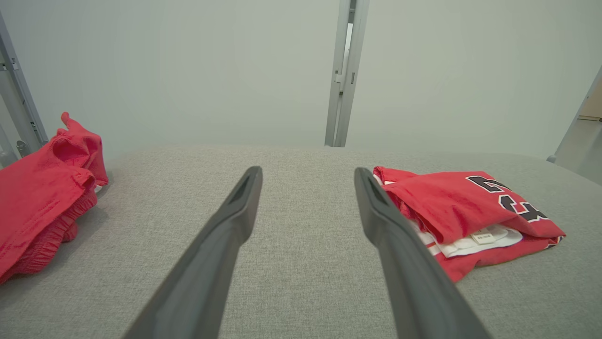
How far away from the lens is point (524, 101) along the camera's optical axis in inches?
32.01

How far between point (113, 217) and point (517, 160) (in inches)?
31.79

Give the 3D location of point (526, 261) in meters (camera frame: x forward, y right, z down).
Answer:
(0.259, 0.267, 0.119)

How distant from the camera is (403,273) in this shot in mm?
64

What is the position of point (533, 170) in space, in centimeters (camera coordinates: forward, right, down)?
(48.7, 51.6, 2.0)

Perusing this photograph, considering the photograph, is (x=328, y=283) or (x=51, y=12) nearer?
(x=328, y=283)

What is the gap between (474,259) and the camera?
0.777 feet

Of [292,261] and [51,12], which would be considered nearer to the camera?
[292,261]

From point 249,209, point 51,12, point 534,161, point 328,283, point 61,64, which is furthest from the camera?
point 61,64

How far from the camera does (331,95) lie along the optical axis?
77.7 cm

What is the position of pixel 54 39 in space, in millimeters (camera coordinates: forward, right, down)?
(639, -742, -367)

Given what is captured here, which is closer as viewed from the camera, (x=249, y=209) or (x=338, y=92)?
(x=249, y=209)

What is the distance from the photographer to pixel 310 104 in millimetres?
787

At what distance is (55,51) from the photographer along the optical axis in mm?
655

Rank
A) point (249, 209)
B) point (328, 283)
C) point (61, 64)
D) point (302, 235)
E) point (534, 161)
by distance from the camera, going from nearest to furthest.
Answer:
1. point (249, 209)
2. point (328, 283)
3. point (302, 235)
4. point (534, 161)
5. point (61, 64)

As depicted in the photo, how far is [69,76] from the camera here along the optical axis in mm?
691

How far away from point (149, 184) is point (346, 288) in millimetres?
325

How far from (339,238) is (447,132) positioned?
794 millimetres

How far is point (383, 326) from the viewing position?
0.198 metres

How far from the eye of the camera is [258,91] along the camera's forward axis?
75.5 cm

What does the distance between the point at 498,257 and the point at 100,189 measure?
543 mm

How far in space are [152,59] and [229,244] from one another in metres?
0.828

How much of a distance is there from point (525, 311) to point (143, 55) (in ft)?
3.178
